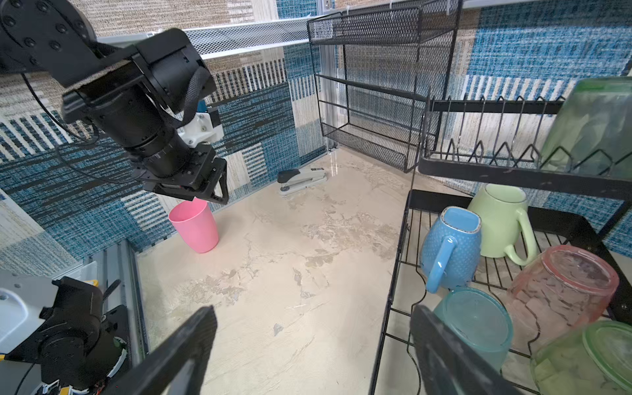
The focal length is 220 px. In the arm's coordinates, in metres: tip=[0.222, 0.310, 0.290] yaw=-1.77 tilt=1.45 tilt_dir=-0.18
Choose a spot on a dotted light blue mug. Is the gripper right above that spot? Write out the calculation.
Dotted light blue mug: pixel (451, 250)
Going straight down, the gripper lands: below the image
Offset right in the image: about 0.180 m
Offset up in the image: about 0.176 m
Image right, in the arm's axes = (cos(yaw), sin(yaw)) = (cos(-1.77), sin(-1.77)) = (-0.198, -0.980)
Image up, in the arm's axes = (-sin(yaw), cos(yaw)) = (0.980, -0.198)
Move = offset right * image right + offset up * image up = 0.180 * (-0.198, -0.980) + 0.176 * (0.980, -0.198) = (0.137, -0.211) m
Target = tip + move = (0.222, 0.310) + (0.137, -0.211) = (0.359, 0.099) m
Length of the move = sqrt(0.137^2 + (-0.211)^2) = 0.252 m
Lined up (within 0.02 m)? 0.252 >= 0.02, so no
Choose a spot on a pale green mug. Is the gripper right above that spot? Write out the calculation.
Pale green mug: pixel (499, 202)
Going straight down, the gripper lands: below the image
Offset right in the image: about 0.280 m
Offset up in the image: about 0.240 m
Image right, in the arm's axes = (cos(yaw), sin(yaw)) = (cos(-1.77), sin(-1.77)) = (-0.198, -0.980)
Image up, in the arm's axes = (-sin(yaw), cos(yaw)) = (0.980, -0.198)
Move = offset right * image right + offset up * image up = 0.280 * (-0.198, -0.980) + 0.240 * (0.980, -0.198) = (0.180, -0.322) m
Target = tip + move = (0.222, 0.310) + (0.180, -0.322) = (0.402, -0.012) m
Length of the move = sqrt(0.180^2 + (-0.322)^2) = 0.369 m
Lined up (within 0.02 m)? 0.369 >= 0.02, so no
